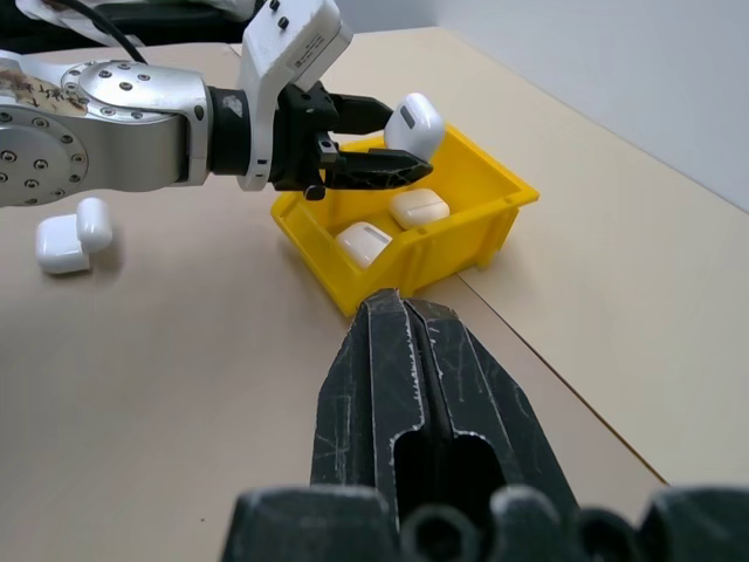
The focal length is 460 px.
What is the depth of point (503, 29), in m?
0.691
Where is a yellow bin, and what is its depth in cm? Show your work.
Location: (459, 248)
Opposite edges: (305, 261), (516, 176)
Span in the image = sqrt((516 - 305)^2 + (261 - 176)^2) = 227 px
Physical span ≈ 17.6 cm
Distance = focal length * physical span / span in the image = 460 * 17.6 / 227 = 35.7 cm
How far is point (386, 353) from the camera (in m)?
0.069
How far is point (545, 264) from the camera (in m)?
0.428
